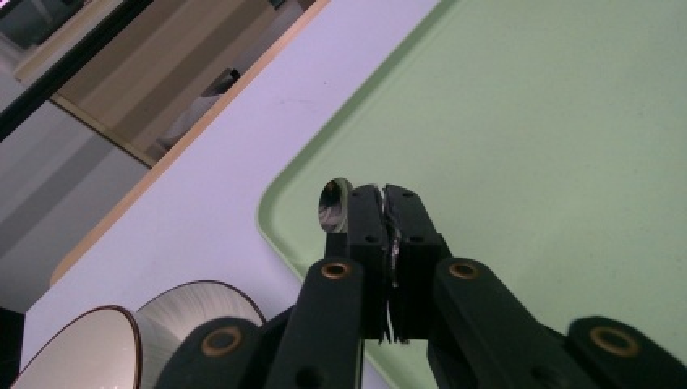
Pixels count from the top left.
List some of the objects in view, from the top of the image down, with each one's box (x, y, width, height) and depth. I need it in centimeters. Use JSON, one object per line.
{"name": "green tray", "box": [258, 0, 429, 387], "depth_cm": 18.2}
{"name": "white bowl", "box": [139, 280, 125, 60], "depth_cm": 22.1}
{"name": "white bowl", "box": [11, 306, 169, 83], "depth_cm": 17.9}

